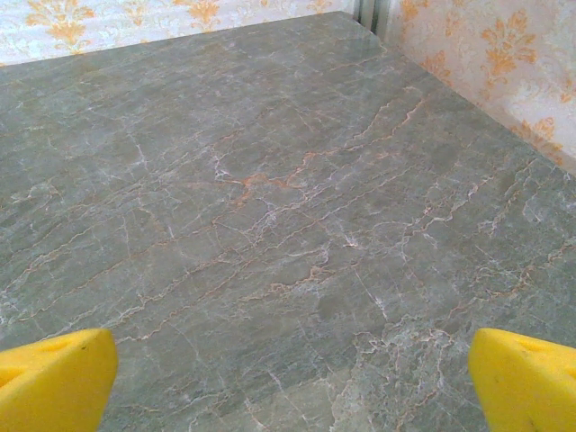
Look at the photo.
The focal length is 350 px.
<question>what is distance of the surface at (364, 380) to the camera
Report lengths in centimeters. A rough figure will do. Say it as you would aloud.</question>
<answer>fifteen centimetres</answer>
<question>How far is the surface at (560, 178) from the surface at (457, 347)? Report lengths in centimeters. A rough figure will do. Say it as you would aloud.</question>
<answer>sixteen centimetres</answer>
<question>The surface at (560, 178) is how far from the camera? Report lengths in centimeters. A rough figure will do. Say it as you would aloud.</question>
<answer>twenty-four centimetres</answer>
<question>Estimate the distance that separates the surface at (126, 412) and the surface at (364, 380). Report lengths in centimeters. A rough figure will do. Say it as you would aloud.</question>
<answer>ten centimetres</answer>
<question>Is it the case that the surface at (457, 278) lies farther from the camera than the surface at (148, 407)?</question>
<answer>yes</answer>
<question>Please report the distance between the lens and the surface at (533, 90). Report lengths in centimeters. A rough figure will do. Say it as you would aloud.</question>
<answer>twenty-nine centimetres</answer>
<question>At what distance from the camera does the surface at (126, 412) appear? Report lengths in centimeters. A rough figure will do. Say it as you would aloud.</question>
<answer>fourteen centimetres</answer>
